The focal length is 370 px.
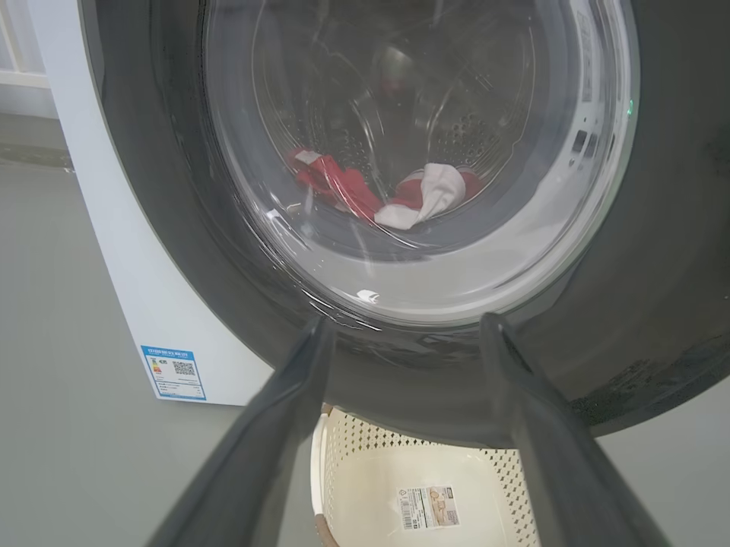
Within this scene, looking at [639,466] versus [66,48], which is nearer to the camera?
[66,48]

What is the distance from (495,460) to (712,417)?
0.566 metres

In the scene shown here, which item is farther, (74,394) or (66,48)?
(74,394)

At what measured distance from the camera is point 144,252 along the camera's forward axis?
0.414m

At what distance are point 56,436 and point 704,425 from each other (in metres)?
1.126

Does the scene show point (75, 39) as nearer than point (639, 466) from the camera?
Yes

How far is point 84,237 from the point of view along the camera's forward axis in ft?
2.754

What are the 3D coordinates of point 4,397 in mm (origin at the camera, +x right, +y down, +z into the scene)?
(-497, 172, 538)

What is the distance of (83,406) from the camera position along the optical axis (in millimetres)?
545

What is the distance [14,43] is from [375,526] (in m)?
1.345

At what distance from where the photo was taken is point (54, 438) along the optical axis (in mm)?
504

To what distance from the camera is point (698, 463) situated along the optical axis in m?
0.599

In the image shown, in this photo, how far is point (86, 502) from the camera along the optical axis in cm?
45.0

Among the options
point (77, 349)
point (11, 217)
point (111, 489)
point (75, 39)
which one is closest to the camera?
point (75, 39)

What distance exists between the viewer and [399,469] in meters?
0.531

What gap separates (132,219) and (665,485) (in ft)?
2.850

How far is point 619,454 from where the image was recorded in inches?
23.12

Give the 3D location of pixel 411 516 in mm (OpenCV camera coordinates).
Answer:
(62, 328, 480)

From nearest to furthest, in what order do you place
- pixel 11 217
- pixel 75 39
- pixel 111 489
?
1. pixel 75 39
2. pixel 111 489
3. pixel 11 217

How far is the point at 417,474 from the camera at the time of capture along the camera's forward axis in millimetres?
528

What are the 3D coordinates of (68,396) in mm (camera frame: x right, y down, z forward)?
(-419, 176, 553)

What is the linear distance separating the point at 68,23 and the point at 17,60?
1011 mm

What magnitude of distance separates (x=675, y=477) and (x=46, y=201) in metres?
1.424
